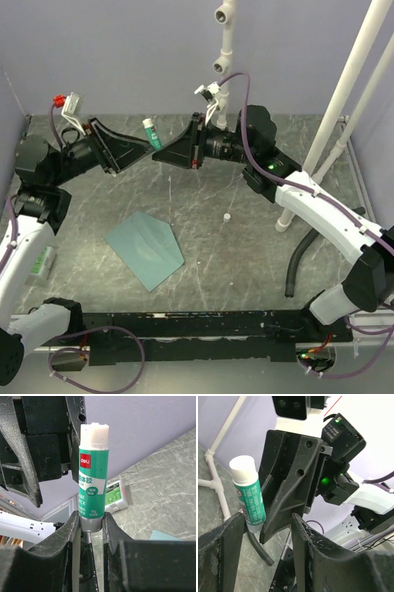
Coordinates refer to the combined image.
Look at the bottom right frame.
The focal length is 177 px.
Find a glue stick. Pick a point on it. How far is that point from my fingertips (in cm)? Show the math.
Where the fingertips would meet: at (267, 516), depth ≈ 14.9 cm
Glue stick: at (249, 498), depth ≈ 13.5 cm
Forward = object depth - fingertip depth = 13.5 - 14.9 = -1.4 cm
Right of the fingertips ≈ -1.3 cm
Down from the fingertips ≈ -1.5 cm
Straight-line distance = sqrt(forward^2 + right^2 + down^2) = sqrt((-1.4)^2 + (-1.3)^2 + (-1.5)^2) = 2.4 cm
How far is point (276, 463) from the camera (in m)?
0.203
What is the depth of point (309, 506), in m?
0.228
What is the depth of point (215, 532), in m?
0.099
